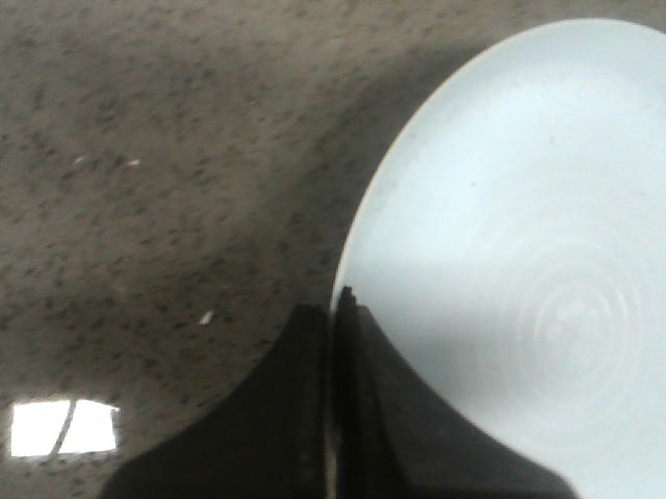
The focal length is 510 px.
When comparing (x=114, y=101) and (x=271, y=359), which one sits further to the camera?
(x=114, y=101)

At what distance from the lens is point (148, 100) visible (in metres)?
0.17

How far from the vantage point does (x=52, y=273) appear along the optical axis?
0.16m

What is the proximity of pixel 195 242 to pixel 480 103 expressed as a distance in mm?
102

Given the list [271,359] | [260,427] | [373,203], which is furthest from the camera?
[373,203]

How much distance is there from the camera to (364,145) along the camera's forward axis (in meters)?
0.18

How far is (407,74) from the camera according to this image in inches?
7.52

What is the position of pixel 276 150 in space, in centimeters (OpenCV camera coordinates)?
(-2.0, -2.7, 17.7)

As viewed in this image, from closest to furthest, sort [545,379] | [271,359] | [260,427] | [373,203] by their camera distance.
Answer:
[260,427]
[271,359]
[373,203]
[545,379]

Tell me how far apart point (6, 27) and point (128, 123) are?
0.152 ft

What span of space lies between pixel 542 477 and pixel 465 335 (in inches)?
4.12

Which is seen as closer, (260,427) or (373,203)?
(260,427)

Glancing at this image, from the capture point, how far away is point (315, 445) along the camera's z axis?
0.222 feet

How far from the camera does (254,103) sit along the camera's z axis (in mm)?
177

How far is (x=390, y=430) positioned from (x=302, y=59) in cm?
14.3

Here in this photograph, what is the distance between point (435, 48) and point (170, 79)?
0.321 feet

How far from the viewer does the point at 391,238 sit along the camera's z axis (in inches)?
6.05

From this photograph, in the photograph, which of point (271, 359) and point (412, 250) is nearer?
point (271, 359)

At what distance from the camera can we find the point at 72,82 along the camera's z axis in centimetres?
16.4

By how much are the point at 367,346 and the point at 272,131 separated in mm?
101

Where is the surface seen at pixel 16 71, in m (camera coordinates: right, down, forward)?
(-0.099, -0.048, 0.160)

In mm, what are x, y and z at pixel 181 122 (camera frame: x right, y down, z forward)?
(-51, -35, 171)

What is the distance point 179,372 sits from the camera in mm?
163
